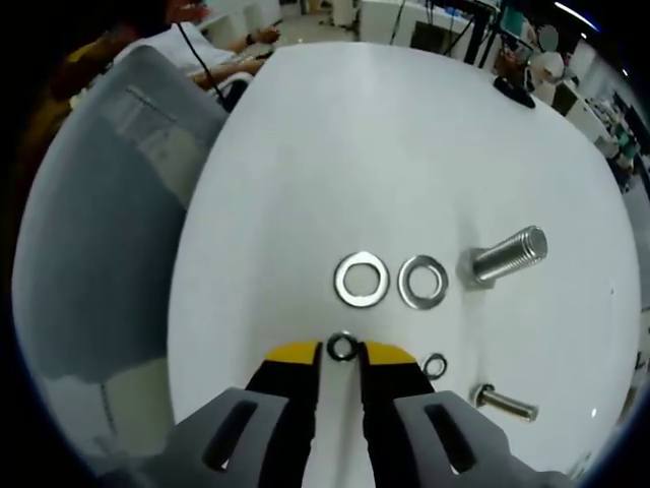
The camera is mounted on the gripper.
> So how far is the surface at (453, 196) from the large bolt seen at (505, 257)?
around 7.7 centimetres
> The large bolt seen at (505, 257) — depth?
around 8.9 centimetres
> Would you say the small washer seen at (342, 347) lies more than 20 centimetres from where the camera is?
no
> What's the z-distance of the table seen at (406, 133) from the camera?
around 17.3 centimetres
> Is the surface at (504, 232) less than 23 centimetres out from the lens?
yes
